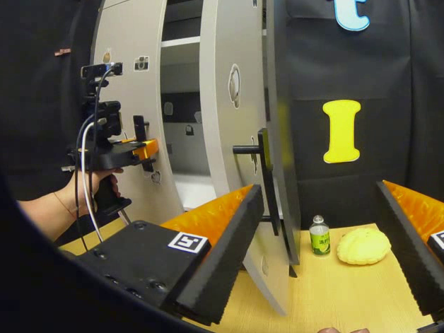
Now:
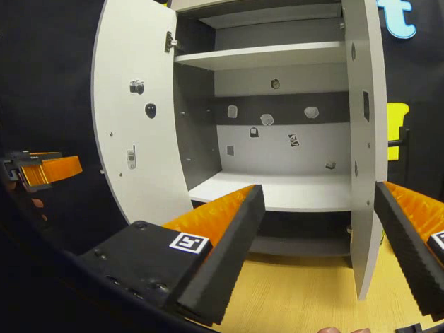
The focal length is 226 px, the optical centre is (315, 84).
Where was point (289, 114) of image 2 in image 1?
hidden
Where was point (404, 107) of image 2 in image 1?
[355, 105]
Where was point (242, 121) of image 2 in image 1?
[177, 119]
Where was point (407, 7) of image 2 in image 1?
out of view
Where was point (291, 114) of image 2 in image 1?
hidden
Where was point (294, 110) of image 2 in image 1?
hidden
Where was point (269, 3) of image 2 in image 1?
out of view
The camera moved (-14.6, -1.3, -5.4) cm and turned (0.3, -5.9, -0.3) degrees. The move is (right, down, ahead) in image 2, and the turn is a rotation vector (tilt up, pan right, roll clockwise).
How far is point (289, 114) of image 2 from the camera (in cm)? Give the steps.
Match in image 1: hidden, so can't triangulate
Depth by eye ≈ 78.4 cm
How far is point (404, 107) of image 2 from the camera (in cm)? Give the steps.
Match in image 1: (355, 105)
Lens distortion: too large to triangulate
Depth by eye ≈ 98.2 cm
